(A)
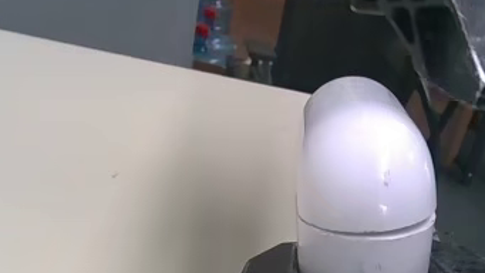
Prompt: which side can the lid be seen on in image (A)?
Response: Right.

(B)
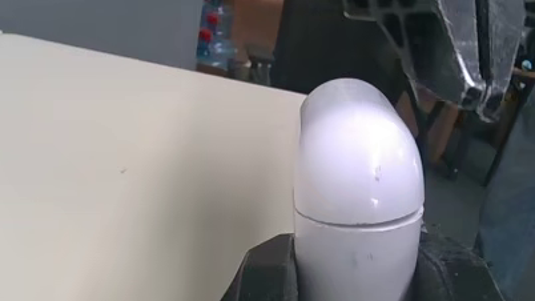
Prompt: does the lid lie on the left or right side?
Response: Right.

